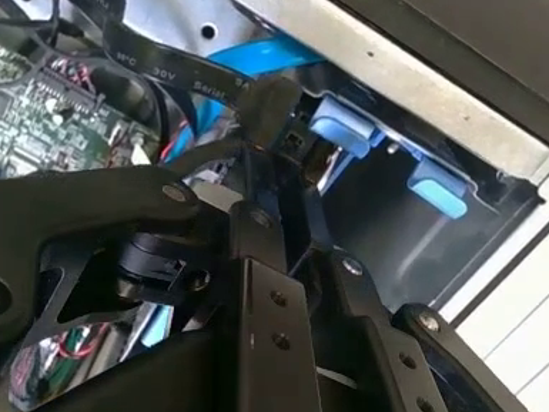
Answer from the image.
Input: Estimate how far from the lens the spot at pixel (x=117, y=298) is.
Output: 10.4 cm.
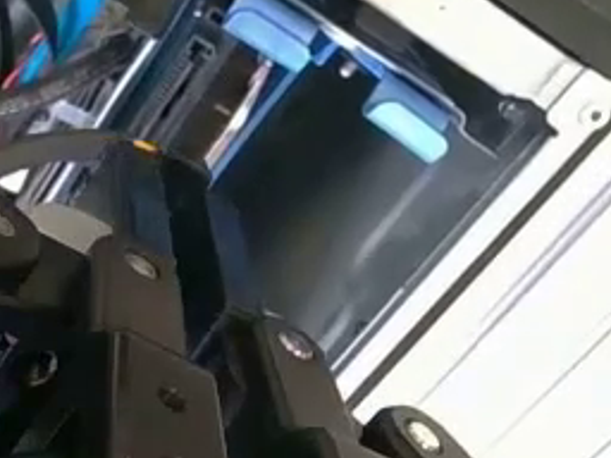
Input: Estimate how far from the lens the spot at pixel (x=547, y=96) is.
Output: 17.1 cm.
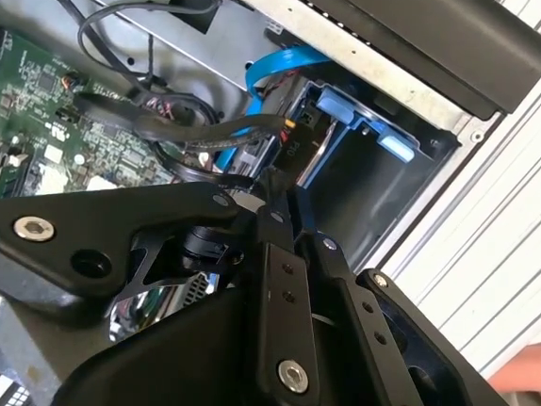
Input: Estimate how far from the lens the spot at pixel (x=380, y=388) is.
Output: 6.9 cm.
